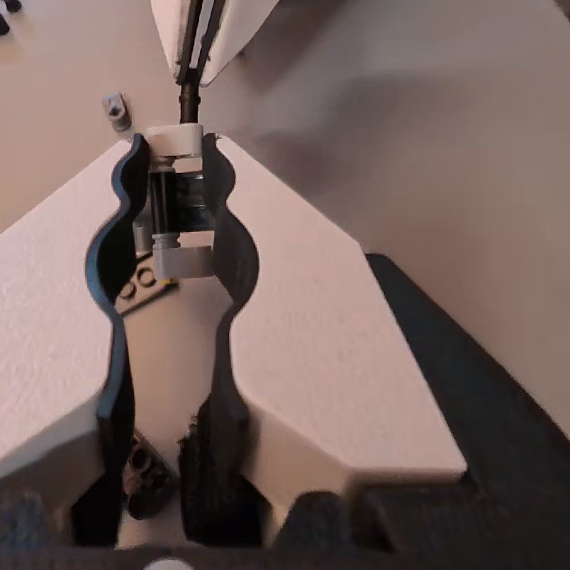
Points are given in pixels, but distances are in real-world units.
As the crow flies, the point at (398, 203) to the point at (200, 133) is 7.9cm.
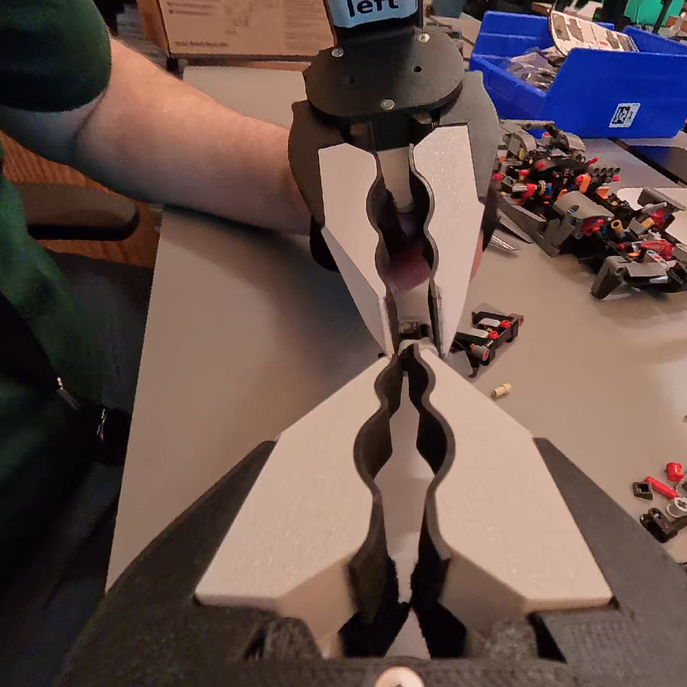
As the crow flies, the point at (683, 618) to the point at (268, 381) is 22.3cm.
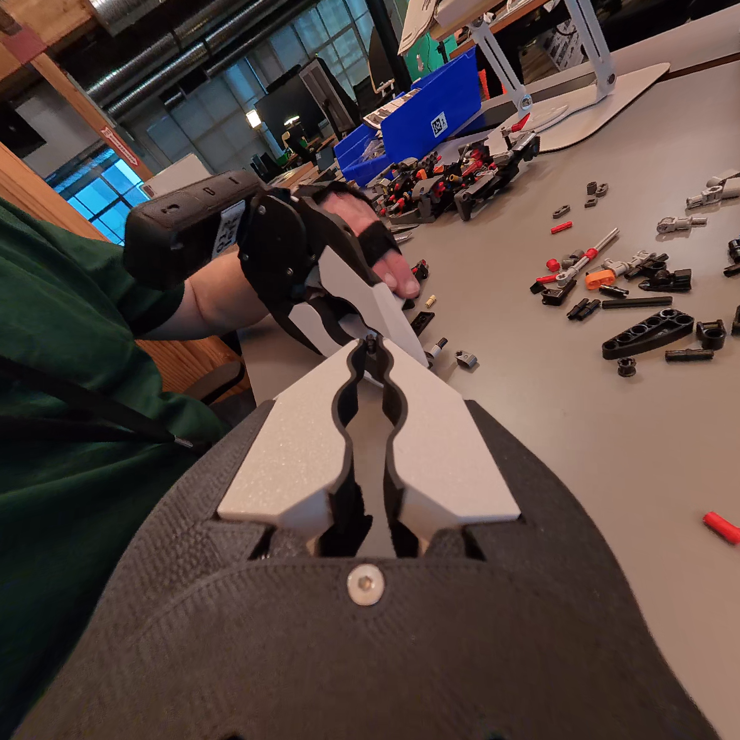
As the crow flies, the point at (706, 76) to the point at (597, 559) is 50.8cm.
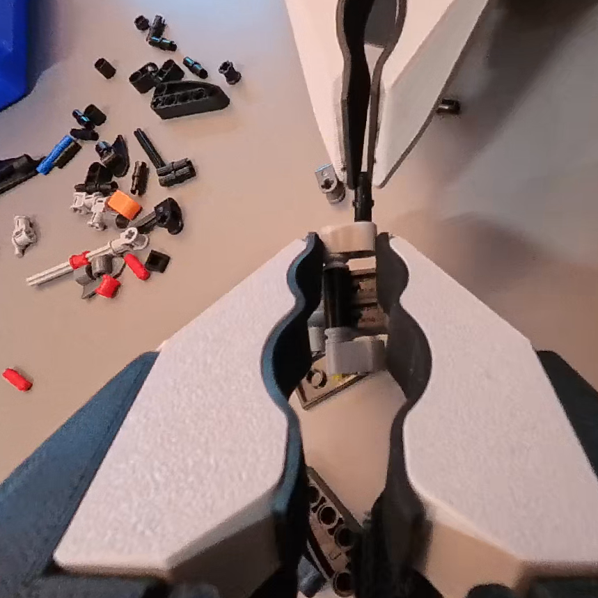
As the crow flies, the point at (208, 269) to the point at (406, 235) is 8.2cm.
